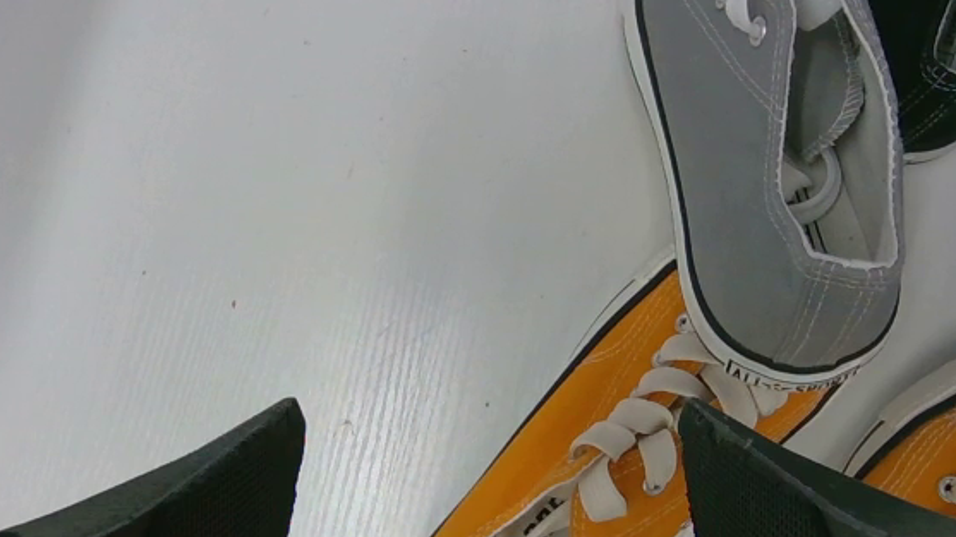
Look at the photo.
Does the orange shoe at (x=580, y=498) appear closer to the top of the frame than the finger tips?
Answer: No.
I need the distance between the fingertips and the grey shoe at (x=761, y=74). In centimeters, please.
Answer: I'd put it at 14.9 cm.
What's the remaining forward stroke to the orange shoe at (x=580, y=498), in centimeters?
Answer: 1.9 cm forward.
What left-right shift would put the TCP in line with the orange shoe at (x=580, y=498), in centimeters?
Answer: 3.0 cm right, approximately.
